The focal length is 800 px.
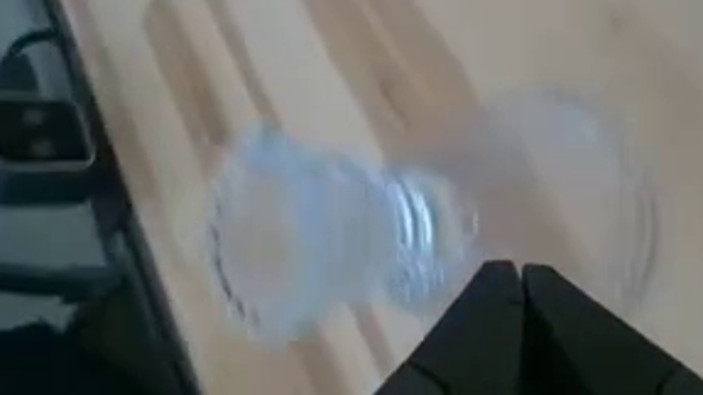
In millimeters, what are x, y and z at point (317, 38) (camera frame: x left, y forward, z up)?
(11, 272, 54)

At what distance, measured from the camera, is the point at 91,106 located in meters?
0.40

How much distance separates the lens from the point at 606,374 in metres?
0.07

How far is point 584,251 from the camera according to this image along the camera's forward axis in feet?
0.63

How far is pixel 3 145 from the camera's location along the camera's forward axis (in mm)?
357

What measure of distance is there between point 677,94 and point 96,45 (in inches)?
11.91

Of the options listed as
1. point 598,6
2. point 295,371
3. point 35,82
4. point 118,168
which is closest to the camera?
point 598,6

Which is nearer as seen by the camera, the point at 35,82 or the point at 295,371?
the point at 295,371

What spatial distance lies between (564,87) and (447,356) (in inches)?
5.39

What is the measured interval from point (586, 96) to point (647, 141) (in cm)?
2.0

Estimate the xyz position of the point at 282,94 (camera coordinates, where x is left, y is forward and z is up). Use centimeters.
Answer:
(2.3, 28.6, 3.7)

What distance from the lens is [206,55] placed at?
324 mm

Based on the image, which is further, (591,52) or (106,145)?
(106,145)

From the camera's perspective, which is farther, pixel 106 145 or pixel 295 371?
pixel 106 145

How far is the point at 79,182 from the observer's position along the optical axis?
37.1 centimetres

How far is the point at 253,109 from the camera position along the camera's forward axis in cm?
30.0

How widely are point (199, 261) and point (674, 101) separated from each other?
0.680ft

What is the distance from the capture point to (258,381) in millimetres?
296

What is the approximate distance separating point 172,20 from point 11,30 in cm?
18.0

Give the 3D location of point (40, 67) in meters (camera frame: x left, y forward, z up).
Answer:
(0.161, 0.438, 0.069)

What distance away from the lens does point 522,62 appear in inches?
8.15

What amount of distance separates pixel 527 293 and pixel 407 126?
15.1 cm

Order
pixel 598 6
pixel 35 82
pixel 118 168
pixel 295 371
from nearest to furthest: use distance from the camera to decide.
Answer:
1. pixel 598 6
2. pixel 295 371
3. pixel 118 168
4. pixel 35 82
